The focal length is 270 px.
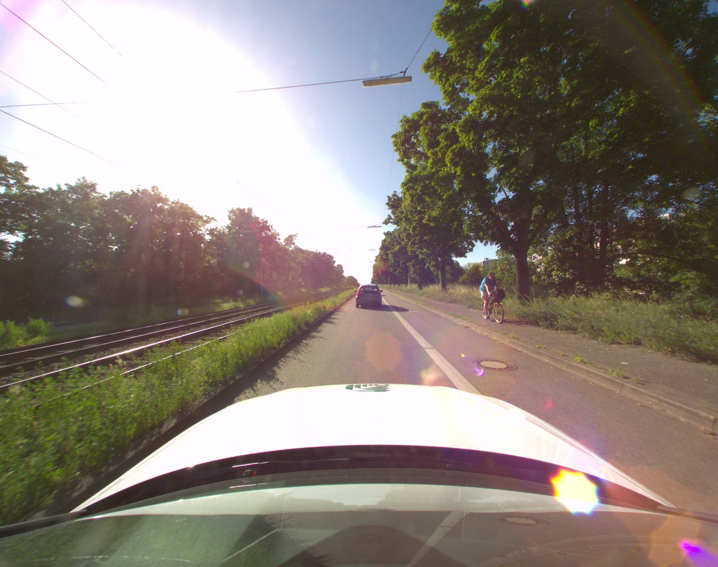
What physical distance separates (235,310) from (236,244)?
22.7 metres

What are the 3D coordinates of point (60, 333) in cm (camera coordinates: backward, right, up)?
(-904, -1023, -170)

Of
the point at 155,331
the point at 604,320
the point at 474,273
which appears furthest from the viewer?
the point at 474,273

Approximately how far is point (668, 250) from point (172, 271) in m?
40.2

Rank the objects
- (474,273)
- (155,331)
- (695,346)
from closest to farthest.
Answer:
(695,346), (155,331), (474,273)

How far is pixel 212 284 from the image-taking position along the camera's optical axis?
45856 millimetres

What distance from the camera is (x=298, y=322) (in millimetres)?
8109

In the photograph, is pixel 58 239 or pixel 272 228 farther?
pixel 272 228

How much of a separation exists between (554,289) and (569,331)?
8.44 m

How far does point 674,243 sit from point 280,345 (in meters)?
16.3

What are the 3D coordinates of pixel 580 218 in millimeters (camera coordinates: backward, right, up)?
(-14404, 11603, 3376)

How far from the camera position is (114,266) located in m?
25.0

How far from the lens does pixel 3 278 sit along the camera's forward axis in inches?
733

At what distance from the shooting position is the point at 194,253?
2936cm

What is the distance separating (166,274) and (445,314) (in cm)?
3479

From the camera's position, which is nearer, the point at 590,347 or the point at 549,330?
the point at 590,347

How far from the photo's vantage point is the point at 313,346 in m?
6.69

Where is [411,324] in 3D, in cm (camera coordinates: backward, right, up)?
(-983, 174, -156)

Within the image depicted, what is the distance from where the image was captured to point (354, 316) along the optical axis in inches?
496

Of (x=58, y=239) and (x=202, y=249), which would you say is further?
(x=202, y=249)

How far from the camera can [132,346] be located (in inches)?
305

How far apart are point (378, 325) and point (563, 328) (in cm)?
544

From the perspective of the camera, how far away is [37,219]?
2122cm
